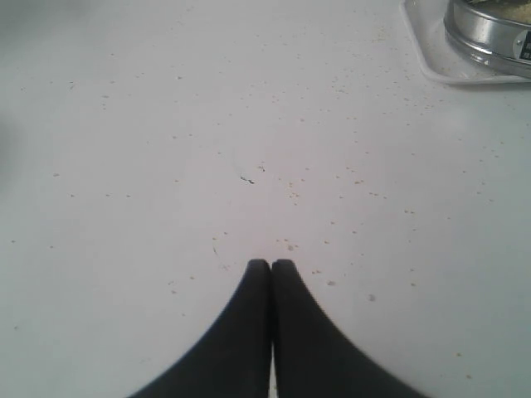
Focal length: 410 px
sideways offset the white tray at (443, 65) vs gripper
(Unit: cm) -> 17.7 centimeters right
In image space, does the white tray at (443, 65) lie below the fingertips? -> no
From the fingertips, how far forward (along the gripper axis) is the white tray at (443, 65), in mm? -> 324 millimeters
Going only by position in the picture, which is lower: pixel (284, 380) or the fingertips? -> pixel (284, 380)
